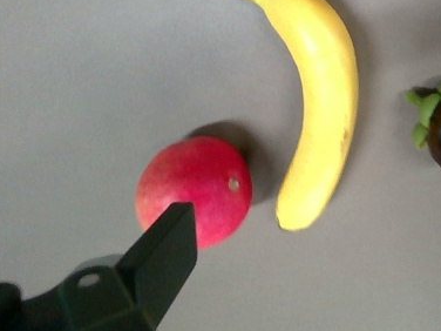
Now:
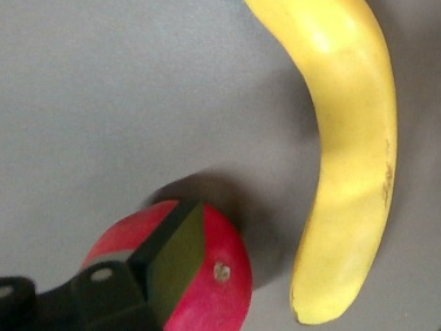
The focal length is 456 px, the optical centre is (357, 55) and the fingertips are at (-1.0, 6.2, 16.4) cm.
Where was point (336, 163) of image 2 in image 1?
[312, 125]
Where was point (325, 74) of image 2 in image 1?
[310, 67]
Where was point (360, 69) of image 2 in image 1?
[333, 67]
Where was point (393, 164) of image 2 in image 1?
[350, 129]
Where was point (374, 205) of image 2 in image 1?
[334, 155]
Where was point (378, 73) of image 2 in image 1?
[344, 71]
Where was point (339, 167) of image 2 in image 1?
[314, 128]
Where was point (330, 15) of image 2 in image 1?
[317, 31]
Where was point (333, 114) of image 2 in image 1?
[314, 93]
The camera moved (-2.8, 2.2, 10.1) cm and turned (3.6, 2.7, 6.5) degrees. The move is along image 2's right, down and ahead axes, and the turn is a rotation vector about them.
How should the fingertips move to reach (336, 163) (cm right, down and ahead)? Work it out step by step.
Same point in image 1: (312, 125)
Lens distortion: small
Without the rotation = (312, 125) rotated by (-3.6, -2.7, -6.5) degrees = (300, 161)
Disparity in x = 300 - 336 = -36 px
Pixels from centre = 300 - 357 = -57 px
Depth = (focal length · move right - pixels from centre · move ahead) / disparity = (456 · (-2.8) - (-57) · 10.1) / (-36) = (-1276.8 - (-575.7)) / (-36) = -701.1 / (-36) = 19.5 cm
Right of the camera = (x - centre x) · depth / focal length = (336 - 357) · 19.5 / 456 = -0.9 cm
Down from the camera = (y - centre y) · depth / focal length = (163 - 55) · 19.5 / 456 = 4.6 cm
Offset = (right, down, depth) - fingertips = (-0.9, 4.6, 19.5) - (-1.0, 6.2, 16.4) = (0.1, -1.6, 3.1) cm
Between the fingers? no
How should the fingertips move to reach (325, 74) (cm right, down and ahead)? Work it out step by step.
Same point in image 1: (310, 67)
Lens distortion: small
Without the rotation = (310, 67) rotated by (-3.6, -2.7, -6.5) degrees = (291, 102)
Disparity in x = 291 - 325 = -34 px
Pixels from centre = 291 - 357 = -66 px
Depth = (focal length · move right - pixels from centre · move ahead) / disparity = (456 · (-2.8) - (-66) · 10.1) / (-34) = (-1276.8 - (-666.6)) / (-34) = -610.2 / (-34) = 17.9 cm
Right of the camera = (x - centre x) · depth / focal length = (325 - 357) · 17.9 / 456 = -1.3 cm
Down from the camera = (y - centre y) · depth / focal length = (74 - 55) · 17.9 / 456 = 0.7 cm
Offset = (right, down, depth) - fingertips = (-1.3, 0.7, 17.9) - (-1.0, 6.2, 16.4) = (-0.3, -5.5, 1.5) cm
Between the fingers? no
